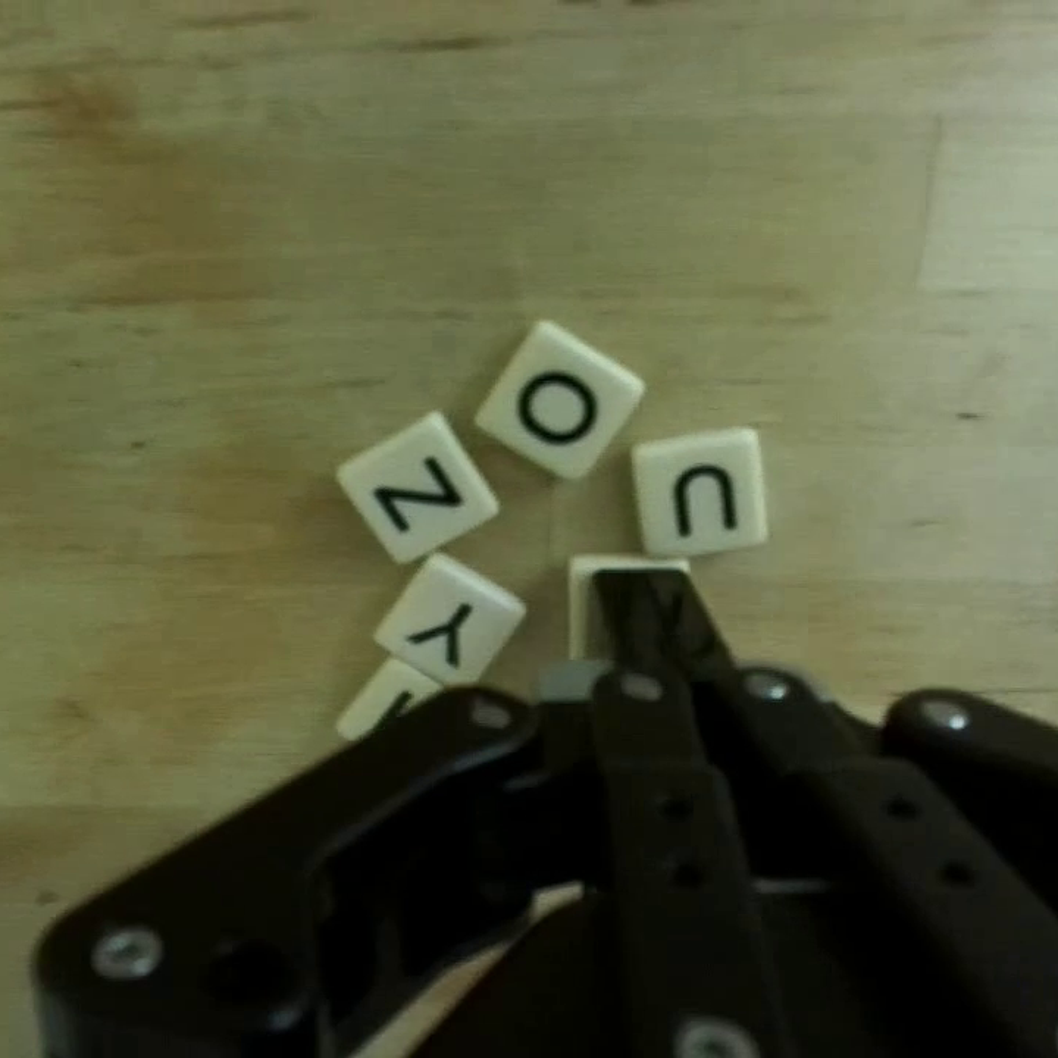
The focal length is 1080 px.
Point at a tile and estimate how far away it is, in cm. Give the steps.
Position in the image: (566, 394)
Edge pixels: (506, 369), (614, 437)
Span in the image = sqrt((614 - 506)^2 + (437 - 369)^2) = 128 px
Physical span ≈ 1.9 cm
Distance from the camera = focal length * physical span / span in the image = 1080 * 1.9 / 128 = 16.0 cm
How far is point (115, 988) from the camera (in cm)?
8.2
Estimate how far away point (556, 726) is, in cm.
12.8
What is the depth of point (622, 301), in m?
0.155
